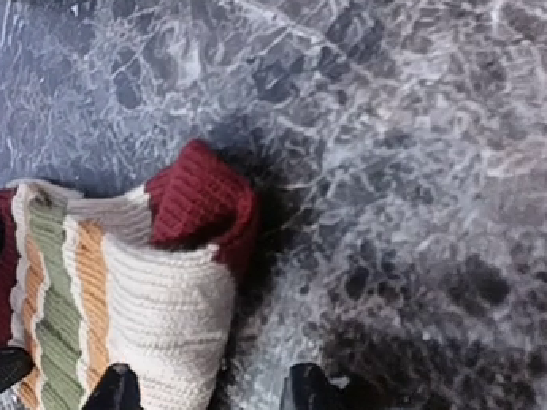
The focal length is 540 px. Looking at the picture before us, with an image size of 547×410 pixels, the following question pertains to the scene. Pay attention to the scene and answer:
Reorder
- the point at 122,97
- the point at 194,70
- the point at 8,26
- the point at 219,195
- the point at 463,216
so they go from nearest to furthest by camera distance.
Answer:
the point at 463,216 < the point at 219,195 < the point at 194,70 < the point at 122,97 < the point at 8,26

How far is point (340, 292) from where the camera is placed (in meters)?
0.090

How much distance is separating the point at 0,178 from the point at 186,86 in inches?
6.00

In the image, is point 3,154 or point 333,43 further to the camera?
point 3,154

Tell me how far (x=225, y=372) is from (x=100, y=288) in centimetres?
3.6

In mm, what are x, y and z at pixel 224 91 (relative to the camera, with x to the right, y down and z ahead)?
(-10, -23, 110)

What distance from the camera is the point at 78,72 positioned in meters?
0.162

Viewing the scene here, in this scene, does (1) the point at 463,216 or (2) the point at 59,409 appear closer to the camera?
(1) the point at 463,216

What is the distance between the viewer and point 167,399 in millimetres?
105

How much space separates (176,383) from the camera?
4.05 inches

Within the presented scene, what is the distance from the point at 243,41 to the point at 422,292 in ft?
0.196

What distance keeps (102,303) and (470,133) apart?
0.297 feet

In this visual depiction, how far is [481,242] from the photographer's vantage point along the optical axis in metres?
0.071

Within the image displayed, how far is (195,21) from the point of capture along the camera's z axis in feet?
0.381

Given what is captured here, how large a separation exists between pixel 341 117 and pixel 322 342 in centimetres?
3.8

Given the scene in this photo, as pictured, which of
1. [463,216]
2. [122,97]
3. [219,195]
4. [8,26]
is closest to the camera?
[463,216]

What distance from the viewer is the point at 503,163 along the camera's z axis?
0.069 meters

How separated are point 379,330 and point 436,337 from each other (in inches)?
0.41

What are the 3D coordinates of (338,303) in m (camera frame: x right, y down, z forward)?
(0.011, 0.016, 0.090)

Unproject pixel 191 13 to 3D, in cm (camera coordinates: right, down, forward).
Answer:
(-1.8, -4.4, 11.7)

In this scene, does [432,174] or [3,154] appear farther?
[3,154]

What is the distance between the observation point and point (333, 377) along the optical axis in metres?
0.091

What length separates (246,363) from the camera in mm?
107
